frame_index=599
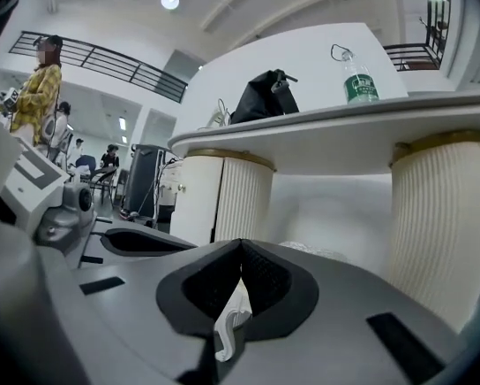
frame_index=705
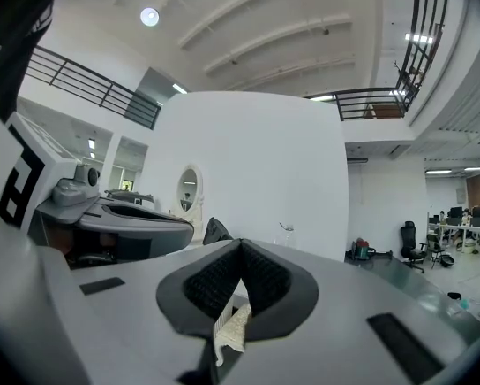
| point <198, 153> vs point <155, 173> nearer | Point <198, 153> |
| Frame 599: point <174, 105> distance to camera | 3.05 m |
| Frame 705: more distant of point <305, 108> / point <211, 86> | Point <211, 86> |
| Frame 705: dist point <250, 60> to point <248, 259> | 5.59 m |
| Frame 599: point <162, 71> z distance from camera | 2.66 m |
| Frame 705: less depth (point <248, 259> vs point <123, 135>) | Point <248, 259> |
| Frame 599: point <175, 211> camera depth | 0.47 m |
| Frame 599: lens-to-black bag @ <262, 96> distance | 0.35 m |
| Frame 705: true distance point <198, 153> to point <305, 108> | 1.40 m |
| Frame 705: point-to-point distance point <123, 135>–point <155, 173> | 1.63 m |
